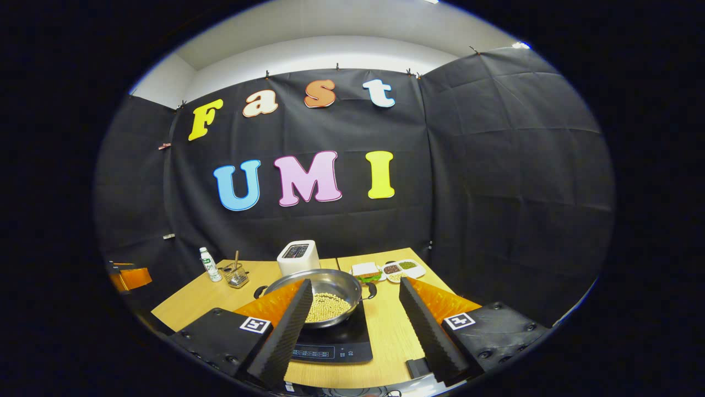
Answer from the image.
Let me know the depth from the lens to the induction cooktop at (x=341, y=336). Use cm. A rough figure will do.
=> 31 centimetres.
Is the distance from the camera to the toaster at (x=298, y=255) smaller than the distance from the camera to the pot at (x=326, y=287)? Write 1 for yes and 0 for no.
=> 0
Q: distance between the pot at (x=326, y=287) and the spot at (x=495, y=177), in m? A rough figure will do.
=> 0.96 metres.
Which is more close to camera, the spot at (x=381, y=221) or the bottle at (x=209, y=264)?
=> The bottle at (x=209, y=264).
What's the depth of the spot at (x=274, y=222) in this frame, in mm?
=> 991 millimetres.
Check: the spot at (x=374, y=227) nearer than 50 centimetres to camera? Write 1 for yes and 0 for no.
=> 0
